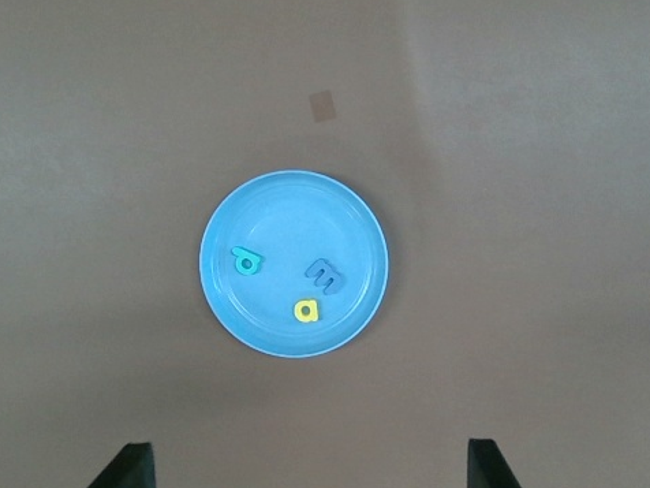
Not the pixel distance, the real one: how far is the spot at 587,32 from the spot at 359,293, in cm? Answer in JSON. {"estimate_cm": 36.3}
I want to know how far the spot at 359,293 is from the camera. Answer in cm. Answer in JSON. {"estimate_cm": 57.3}
Work out how far the spot at 245,272 is from the camera's viewpoint. Answer in cm. Answer in JSON. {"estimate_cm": 57.8}
From this vantage point, how far off is the spot at 504,67, in cm? Answer in JSON. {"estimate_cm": 54.8}
Tell me the distance between the camera and the spot at 587,32. Answer in cm. Answer in JSON. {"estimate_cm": 54.0}
